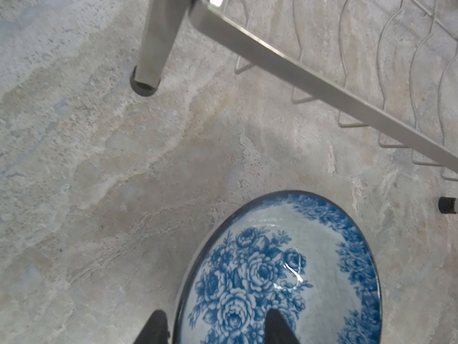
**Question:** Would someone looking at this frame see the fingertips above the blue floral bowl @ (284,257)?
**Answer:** No.

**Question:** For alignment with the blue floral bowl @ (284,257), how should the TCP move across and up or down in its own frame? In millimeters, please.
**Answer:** Right: 40 mm, then down: 28 mm.

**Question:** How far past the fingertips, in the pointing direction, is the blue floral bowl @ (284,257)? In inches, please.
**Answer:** 2.2 in.

